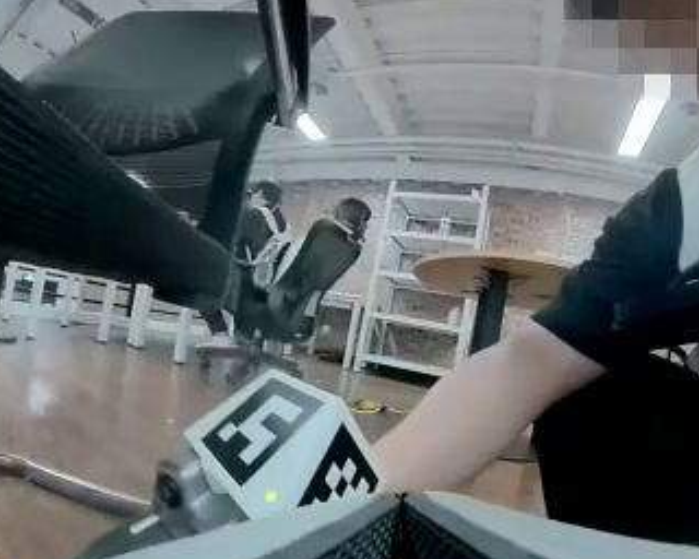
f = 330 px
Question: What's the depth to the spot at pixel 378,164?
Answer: ~433cm

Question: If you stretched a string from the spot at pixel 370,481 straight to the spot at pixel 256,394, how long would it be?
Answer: ~7cm

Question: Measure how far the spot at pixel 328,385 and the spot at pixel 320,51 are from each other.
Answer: ~312cm

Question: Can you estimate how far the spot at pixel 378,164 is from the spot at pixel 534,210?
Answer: ~206cm

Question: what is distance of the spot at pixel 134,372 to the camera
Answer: ~146cm

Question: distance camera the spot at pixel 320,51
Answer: ~305cm

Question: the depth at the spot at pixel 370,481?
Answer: ~14cm

